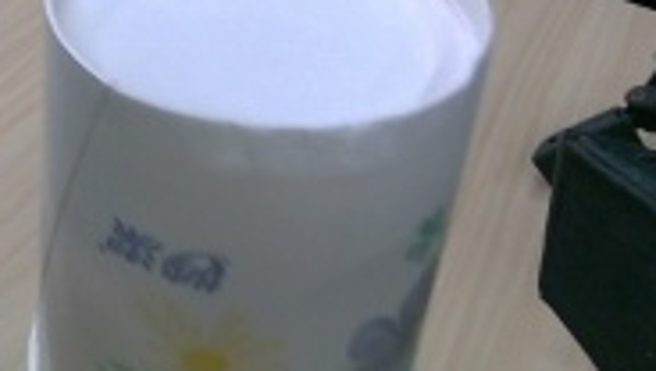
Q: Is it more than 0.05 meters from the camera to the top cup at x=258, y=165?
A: Yep
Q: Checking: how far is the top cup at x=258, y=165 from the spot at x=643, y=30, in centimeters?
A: It's about 42 centimeters.
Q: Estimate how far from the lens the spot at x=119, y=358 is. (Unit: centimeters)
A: The camera is 11 centimeters from the spot at x=119, y=358.
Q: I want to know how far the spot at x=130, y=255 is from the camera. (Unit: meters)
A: Maybe 0.09 meters.
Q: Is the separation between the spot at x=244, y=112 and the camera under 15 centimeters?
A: Yep
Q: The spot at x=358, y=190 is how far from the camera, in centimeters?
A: Roughly 9 centimeters from the viewpoint.
